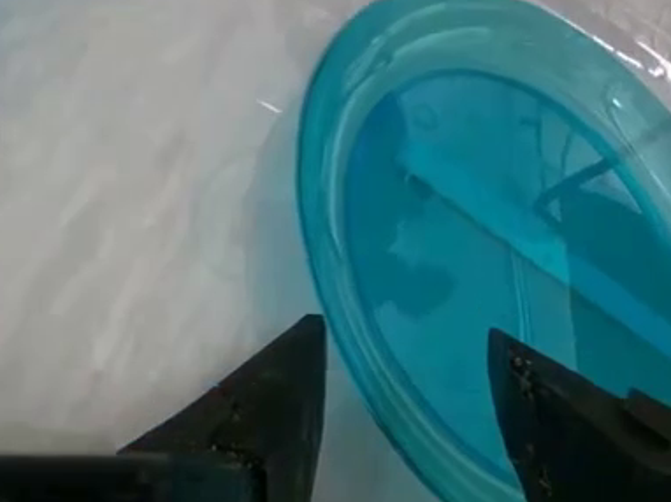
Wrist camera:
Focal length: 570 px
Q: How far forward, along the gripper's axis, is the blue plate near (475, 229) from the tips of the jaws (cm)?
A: 6.5 cm.
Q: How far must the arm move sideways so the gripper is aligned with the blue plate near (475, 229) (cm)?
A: 2.9 cm right.
